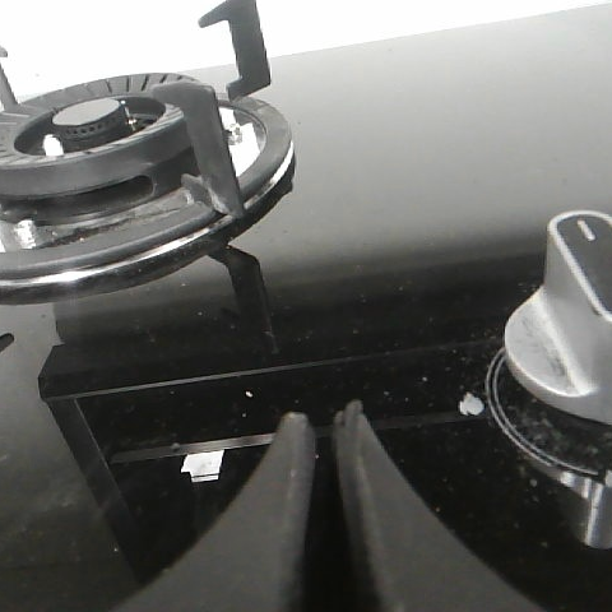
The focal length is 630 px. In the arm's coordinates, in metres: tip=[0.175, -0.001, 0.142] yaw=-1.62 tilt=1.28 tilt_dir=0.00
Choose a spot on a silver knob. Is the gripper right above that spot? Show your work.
Silver knob: at (597, 325)
Going straight down, the gripper lands at: (341, 561)
Offset right in the image ≈ 0.059 m
Offset up in the image ≈ 0.029 m
Image right, in the arm's axes = (cos(yaw), sin(yaw)) = (cos(-1.62), sin(-1.62)) = (-0.049, -0.999)
Image up, in the arm's axes = (-sin(yaw), cos(yaw)) = (0.999, -0.049)
Move = offset right · image right + offset up · image up = 0.059 · (-0.049, -0.999) + 0.029 · (0.999, -0.049) = (0.026, -0.060) m
New position = tip + move = (0.175, -0.001) + (0.026, -0.060) = (0.201, -0.061) m
Length of the move = √(0.026² + (-0.060)²) = 0.065 m
Lined up (within 0.02 m)? 0.065 ≥ 0.02, so no
